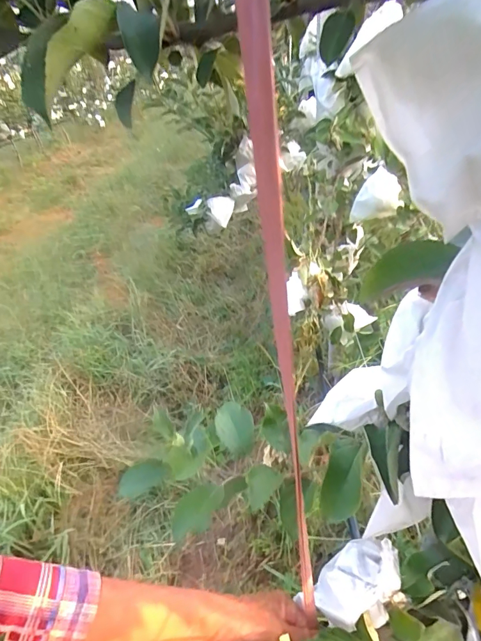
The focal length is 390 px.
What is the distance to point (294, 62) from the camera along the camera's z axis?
1800mm

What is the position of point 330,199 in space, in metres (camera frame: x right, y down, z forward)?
(0.222, -0.297, 0.952)

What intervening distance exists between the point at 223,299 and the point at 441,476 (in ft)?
6.404

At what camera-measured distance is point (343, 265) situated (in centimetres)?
104.0

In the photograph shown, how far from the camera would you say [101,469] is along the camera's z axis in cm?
126.9

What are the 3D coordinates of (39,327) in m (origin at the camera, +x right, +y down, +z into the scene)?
(-0.909, 0.030, 1.749)

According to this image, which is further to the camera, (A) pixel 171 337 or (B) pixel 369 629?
(A) pixel 171 337

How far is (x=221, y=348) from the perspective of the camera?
1.757m

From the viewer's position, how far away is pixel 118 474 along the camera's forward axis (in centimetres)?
127.1

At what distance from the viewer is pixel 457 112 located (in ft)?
0.613

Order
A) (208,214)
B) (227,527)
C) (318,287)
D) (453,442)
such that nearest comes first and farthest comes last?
1. (453,442)
2. (318,287)
3. (227,527)
4. (208,214)

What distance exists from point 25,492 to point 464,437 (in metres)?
1.221

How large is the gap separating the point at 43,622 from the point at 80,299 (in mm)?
1935

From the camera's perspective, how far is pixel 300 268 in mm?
961

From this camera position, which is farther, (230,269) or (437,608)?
(230,269)

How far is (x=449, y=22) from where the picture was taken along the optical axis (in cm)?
17.3

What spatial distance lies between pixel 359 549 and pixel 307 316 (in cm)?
67.8

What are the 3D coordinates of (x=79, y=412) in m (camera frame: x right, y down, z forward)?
(-0.603, 0.347, 1.447)

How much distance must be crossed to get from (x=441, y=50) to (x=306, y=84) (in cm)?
184.0

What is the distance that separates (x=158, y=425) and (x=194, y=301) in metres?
1.611

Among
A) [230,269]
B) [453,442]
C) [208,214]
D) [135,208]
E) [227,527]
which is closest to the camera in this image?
[453,442]

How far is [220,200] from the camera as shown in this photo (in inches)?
66.47

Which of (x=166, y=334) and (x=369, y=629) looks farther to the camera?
(x=166, y=334)
